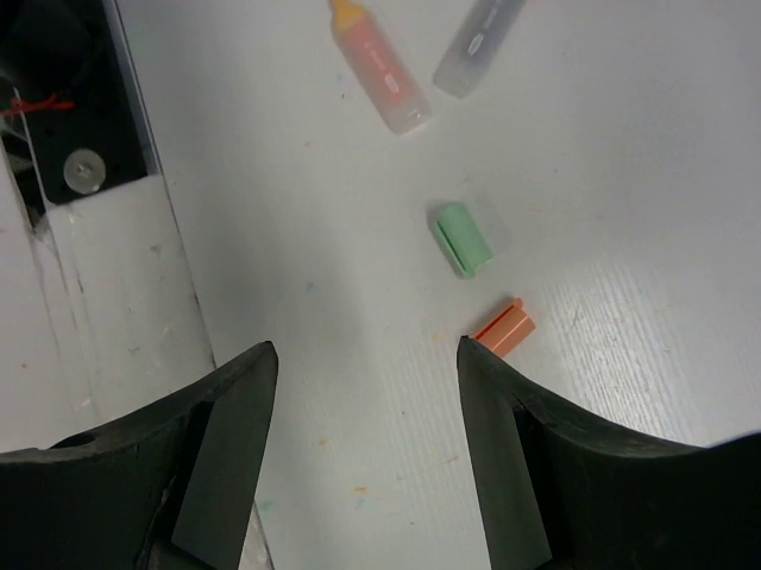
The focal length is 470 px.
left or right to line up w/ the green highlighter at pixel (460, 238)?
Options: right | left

right

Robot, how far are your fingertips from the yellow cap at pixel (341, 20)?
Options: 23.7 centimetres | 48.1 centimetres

23.7 centimetres

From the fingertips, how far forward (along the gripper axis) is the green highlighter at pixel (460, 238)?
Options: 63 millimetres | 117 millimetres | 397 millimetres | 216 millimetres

117 millimetres

